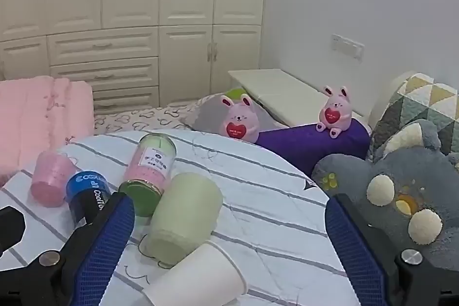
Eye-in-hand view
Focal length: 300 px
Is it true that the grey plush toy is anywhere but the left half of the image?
yes
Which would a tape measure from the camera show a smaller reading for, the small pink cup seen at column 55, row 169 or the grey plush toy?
the small pink cup
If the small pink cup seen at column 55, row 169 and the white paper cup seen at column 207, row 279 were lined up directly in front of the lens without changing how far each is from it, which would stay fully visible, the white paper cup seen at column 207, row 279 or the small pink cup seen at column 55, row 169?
the white paper cup
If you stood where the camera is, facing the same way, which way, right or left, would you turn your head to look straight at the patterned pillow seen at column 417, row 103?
right
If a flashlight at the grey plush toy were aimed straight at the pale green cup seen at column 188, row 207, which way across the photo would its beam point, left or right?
left
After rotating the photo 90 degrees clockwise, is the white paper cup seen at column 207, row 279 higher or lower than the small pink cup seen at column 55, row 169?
lower
